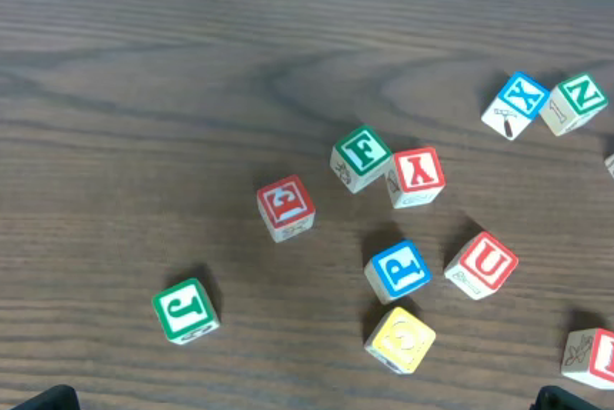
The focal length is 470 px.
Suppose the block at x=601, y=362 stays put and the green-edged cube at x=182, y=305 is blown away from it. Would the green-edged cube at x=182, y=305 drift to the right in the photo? no
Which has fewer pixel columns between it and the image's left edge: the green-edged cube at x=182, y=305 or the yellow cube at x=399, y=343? the green-edged cube
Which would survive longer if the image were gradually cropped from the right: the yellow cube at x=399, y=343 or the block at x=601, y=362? the yellow cube
